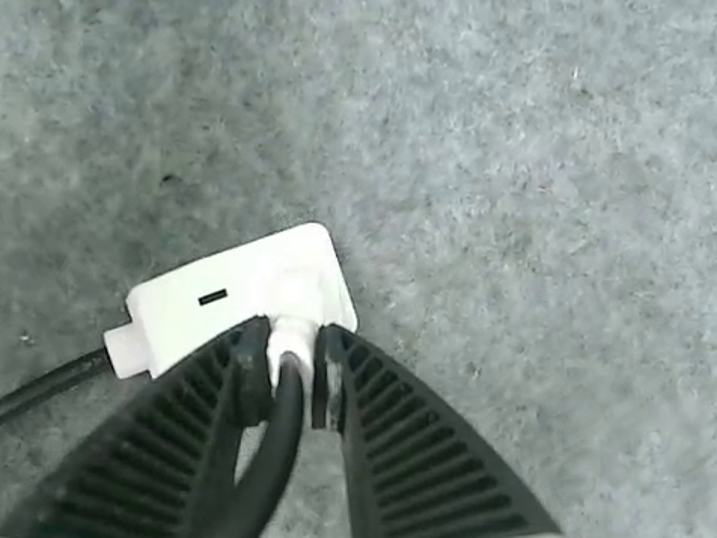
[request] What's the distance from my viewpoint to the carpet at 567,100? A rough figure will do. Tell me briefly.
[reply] The carpet at 567,100 appears at a camera distance of 20 cm.
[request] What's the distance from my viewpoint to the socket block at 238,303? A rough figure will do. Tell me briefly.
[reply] The socket block at 238,303 appears at a camera distance of 16 cm.
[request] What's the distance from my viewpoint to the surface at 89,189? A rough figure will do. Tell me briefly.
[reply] The surface at 89,189 appears at a camera distance of 16 cm.
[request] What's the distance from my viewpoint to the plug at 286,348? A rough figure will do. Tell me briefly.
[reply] The plug at 286,348 appears at a camera distance of 12 cm.
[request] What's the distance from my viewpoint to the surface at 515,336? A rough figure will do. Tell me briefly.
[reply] The surface at 515,336 appears at a camera distance of 20 cm.
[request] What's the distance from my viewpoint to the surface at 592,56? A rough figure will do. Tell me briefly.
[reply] The surface at 592,56 appears at a camera distance of 21 cm.
